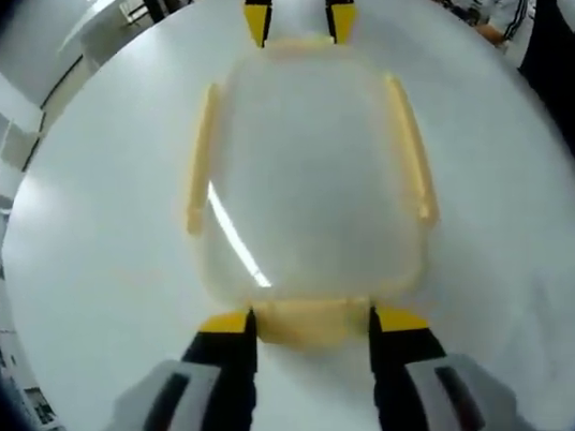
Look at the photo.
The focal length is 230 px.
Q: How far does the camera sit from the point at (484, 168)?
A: 13.4 cm.
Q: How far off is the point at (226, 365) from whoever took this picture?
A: 6.7 cm.
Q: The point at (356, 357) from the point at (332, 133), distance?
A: 15.6 cm.
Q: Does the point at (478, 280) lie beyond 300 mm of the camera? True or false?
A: False.
